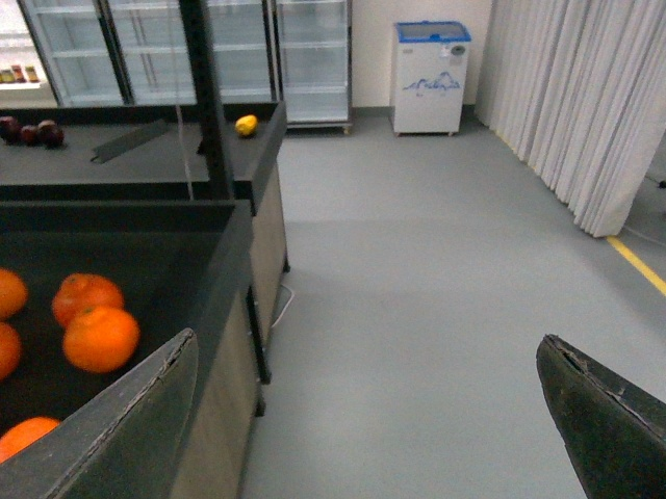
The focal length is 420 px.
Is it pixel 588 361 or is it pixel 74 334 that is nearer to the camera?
pixel 588 361

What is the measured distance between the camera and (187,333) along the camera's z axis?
0.319ft

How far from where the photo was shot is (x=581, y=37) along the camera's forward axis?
222.1 cm

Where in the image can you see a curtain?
(583, 104)

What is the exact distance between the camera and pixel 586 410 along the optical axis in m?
0.082

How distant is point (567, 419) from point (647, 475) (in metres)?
0.019

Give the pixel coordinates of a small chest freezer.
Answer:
(431, 78)

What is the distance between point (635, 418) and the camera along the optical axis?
0.071m

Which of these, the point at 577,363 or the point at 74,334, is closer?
the point at 577,363

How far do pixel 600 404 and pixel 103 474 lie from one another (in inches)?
3.50

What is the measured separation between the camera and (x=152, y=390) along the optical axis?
0.255 feet

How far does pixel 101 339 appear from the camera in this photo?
0.570 meters

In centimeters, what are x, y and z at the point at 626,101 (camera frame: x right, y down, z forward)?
(132.7, -69.4, 185.5)

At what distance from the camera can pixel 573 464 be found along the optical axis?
0.286ft

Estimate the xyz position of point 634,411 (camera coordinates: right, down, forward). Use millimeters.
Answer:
(53, 27, 72)

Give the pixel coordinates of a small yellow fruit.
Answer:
(245,125)

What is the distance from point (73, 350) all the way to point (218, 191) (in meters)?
0.444

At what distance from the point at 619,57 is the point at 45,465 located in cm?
244.7

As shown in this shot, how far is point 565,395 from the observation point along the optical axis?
3.47 inches
